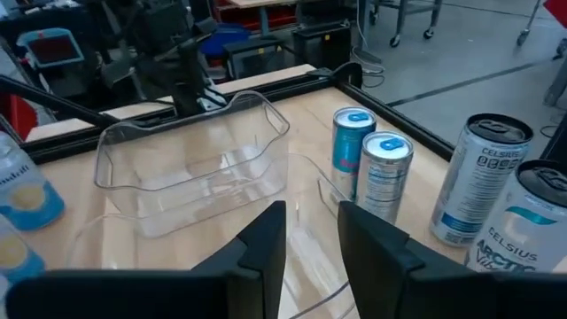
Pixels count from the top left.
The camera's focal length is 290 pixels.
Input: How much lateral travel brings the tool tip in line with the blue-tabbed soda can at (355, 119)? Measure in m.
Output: right by 0.075m
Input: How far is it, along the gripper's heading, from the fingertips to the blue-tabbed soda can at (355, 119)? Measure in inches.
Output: 9.8in
